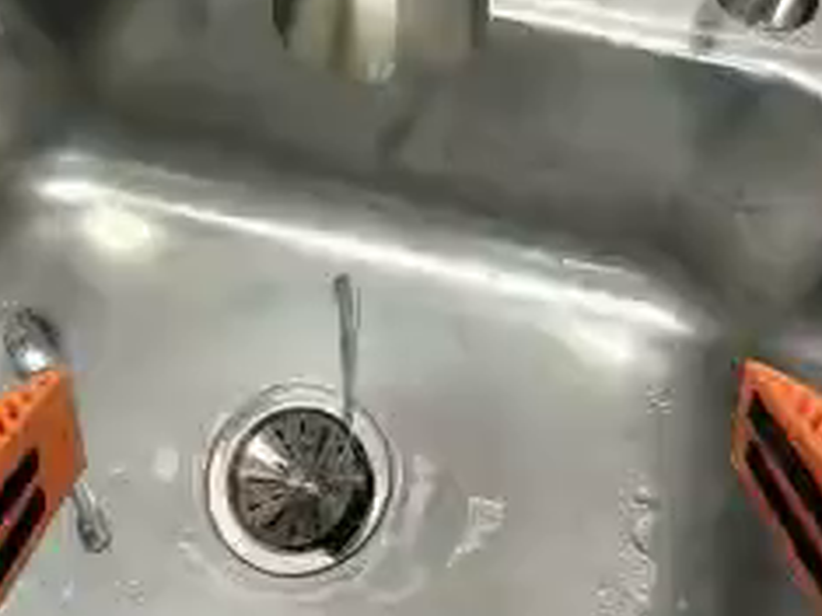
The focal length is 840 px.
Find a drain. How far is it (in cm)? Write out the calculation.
Position in the image: (292, 474)
Endpoints: (232, 546), (363, 414)
Size in the image = √((363 - 232)² + (546 - 414)²) = 186 px
Actual size ≈ 10.9 cm
Depth = focal length × actual size / size in the image = 840 × 10.9 / 186 = 49.2 cm
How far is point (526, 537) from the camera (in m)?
0.50
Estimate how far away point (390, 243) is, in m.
0.57
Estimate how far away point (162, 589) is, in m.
0.49
